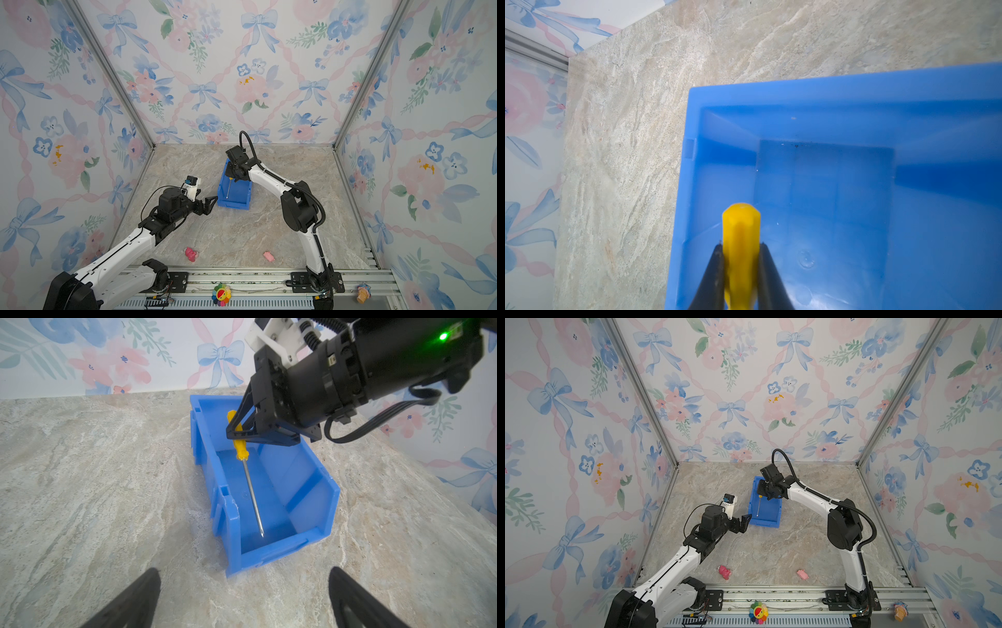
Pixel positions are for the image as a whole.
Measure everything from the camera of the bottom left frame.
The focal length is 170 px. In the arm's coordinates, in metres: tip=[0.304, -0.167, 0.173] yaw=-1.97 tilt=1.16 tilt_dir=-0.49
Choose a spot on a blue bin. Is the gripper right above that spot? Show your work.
Blue bin: pixel (304, 478)
Where the gripper would land: (217, 606)
Gap right in the picture ≈ 0.112 m
Gap up in the picture ≈ 0.145 m
Picture right, in the arm's axes = (cos(yaw), sin(yaw)) = (cos(-1.97), sin(-1.97)) = (-0.389, -0.921)
Picture up, in the arm's axes = (-sin(yaw), cos(yaw)) = (0.921, -0.389)
Move = gap right × picture right + gap up × picture up = 0.112 × (-0.389, -0.921) + 0.145 × (0.921, -0.389) = (0.090, -0.160) m
Target = tip + move = (0.304, -0.167) + (0.090, -0.160) = (0.394, -0.327) m
Distance to move = √(0.090² + (-0.160)²) = 0.184 m
Lined up (within 0.02 m)? 0.184 ≥ 0.02, so no
